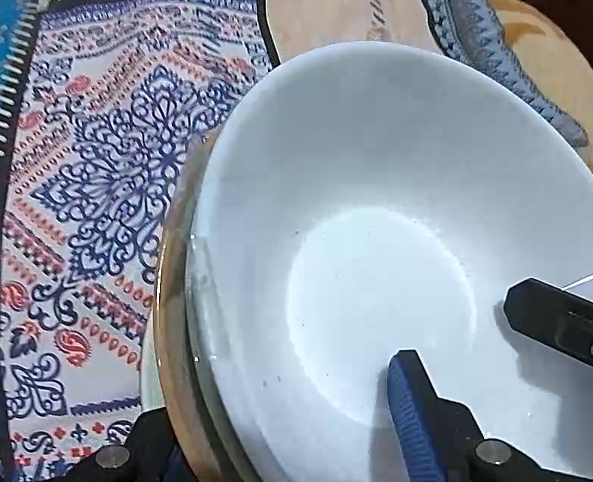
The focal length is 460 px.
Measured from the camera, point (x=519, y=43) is 391 mm away.
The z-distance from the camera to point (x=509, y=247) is 152 mm.
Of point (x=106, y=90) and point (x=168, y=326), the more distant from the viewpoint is point (x=106, y=90).
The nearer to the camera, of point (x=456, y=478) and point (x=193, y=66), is point (x=456, y=478).
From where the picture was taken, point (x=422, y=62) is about 129 mm away.
